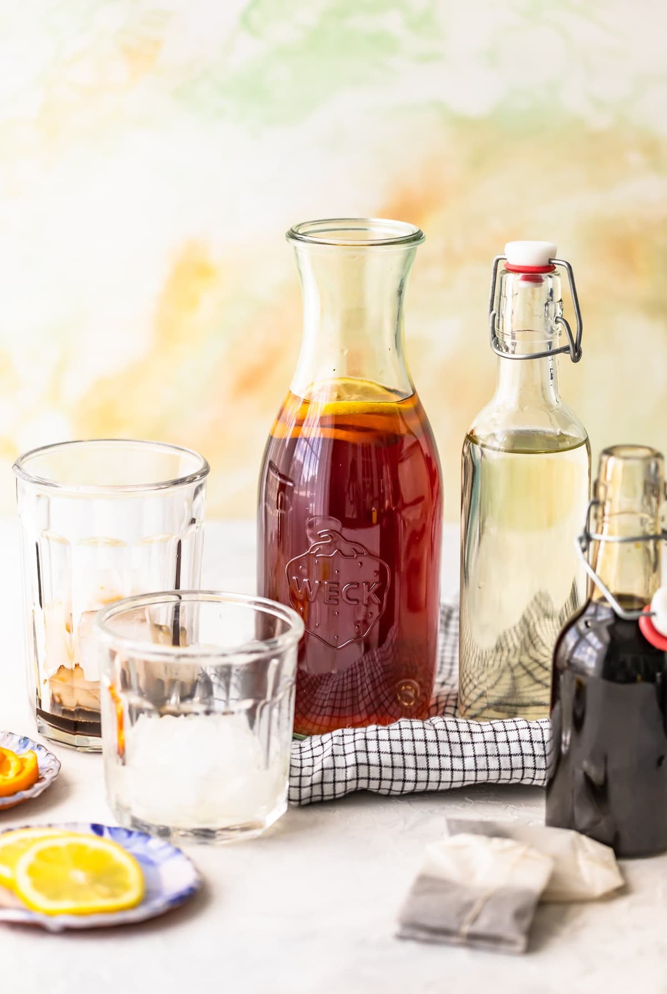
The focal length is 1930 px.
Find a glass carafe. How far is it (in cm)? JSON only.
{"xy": [354, 489], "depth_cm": 90.2}
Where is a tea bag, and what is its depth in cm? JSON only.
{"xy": [565, 852], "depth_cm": 80.3}
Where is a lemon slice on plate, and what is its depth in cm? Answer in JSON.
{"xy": [78, 876], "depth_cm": 78.0}
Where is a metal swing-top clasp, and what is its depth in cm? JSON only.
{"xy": [558, 320], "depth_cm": 88.9}
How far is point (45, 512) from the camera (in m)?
0.919
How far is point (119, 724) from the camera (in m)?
0.835
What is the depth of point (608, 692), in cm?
80.4
